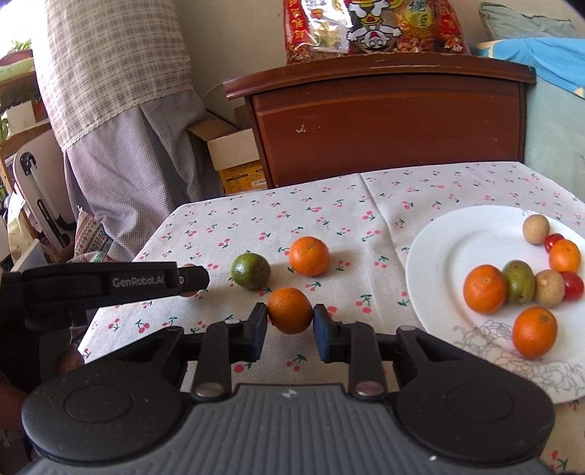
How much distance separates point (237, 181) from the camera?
1.928 ft

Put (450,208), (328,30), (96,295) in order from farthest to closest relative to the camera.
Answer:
(328,30), (450,208), (96,295)

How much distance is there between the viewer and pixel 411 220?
0.821 feet

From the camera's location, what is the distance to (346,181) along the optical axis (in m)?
0.35

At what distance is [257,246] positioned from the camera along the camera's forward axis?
0.28m

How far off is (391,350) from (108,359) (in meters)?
0.09

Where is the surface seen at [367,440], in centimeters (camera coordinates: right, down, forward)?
(1.5, 3.7, 4.1)

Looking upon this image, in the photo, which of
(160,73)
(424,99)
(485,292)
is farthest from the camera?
(160,73)

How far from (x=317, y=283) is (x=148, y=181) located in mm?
435

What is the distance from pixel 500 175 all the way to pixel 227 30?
2.592 feet

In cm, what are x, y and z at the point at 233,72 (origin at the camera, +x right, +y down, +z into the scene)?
(-16.6, -52.0, 68.4)

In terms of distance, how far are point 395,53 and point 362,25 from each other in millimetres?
181

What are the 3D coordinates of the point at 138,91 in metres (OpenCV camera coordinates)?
(-0.304, -0.310, 0.421)

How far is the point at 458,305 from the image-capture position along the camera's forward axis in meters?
0.15

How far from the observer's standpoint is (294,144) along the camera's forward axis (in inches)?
15.28

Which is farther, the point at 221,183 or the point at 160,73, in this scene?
the point at 221,183

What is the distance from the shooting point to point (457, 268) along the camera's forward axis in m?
0.18

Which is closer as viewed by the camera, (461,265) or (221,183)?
(461,265)

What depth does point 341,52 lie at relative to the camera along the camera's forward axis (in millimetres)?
431

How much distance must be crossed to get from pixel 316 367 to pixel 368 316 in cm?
5.0

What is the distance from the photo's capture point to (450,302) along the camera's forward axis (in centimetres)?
15.4

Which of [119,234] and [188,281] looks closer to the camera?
[188,281]

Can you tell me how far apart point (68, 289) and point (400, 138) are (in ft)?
1.34
